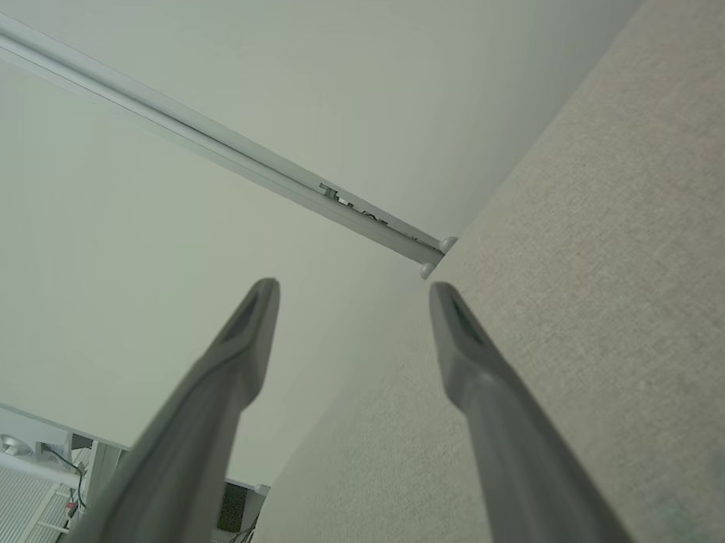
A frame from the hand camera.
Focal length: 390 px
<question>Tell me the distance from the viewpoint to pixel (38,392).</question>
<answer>~39.4 in</answer>
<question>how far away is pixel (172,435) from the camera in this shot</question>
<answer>~2.5 in</answer>
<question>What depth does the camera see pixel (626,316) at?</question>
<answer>~7.5 in</answer>
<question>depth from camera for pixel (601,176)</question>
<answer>~9.9 in</answer>
